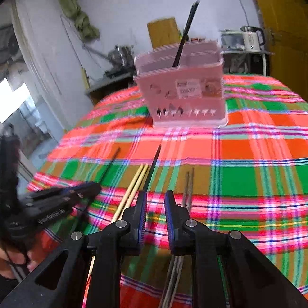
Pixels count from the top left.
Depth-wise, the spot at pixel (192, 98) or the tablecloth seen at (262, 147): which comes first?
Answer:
the tablecloth seen at (262, 147)
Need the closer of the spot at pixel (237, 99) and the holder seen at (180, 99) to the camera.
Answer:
the holder seen at (180, 99)
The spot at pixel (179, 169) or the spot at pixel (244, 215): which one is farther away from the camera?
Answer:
the spot at pixel (179, 169)
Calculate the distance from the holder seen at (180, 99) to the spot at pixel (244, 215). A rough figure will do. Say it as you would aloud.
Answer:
eight inches
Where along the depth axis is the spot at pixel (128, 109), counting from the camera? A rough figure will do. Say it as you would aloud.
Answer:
fifteen inches
